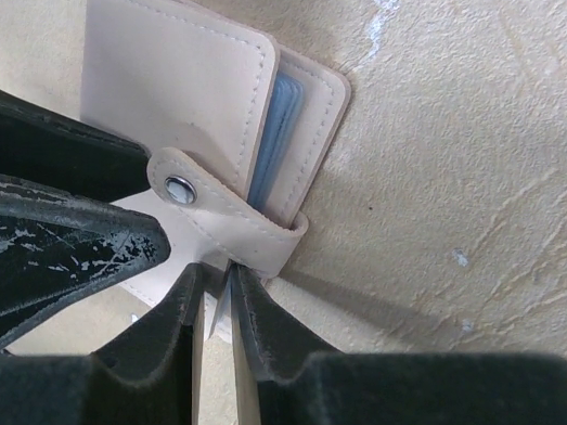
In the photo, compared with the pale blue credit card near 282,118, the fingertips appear lower.
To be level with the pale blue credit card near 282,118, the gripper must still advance 2.0 centimeters.
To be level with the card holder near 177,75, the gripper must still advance 2.8 centimeters.
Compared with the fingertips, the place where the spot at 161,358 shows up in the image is lower.
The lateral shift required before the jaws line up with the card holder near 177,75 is 1.0 centimeters to the left.
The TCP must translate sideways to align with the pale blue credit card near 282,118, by 1.8 centimeters to the right.
